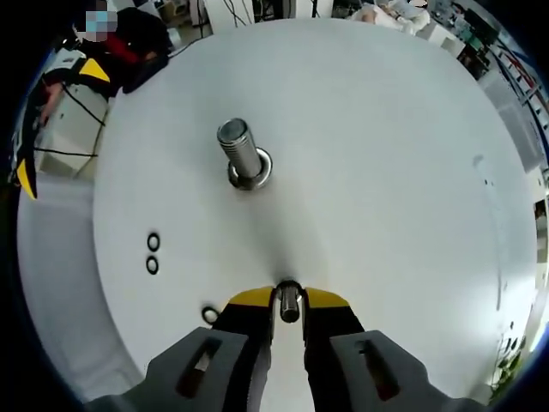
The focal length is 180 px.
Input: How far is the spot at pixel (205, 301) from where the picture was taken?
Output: Around 13.5 cm.
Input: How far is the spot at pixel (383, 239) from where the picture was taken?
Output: Around 14.1 cm.
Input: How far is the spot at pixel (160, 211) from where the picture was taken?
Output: Around 15.3 cm.
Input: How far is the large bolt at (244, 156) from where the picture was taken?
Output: Around 10.5 cm.
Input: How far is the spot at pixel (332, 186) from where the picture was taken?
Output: Around 15.2 cm.
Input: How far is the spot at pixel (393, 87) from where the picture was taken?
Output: Around 18.0 cm.
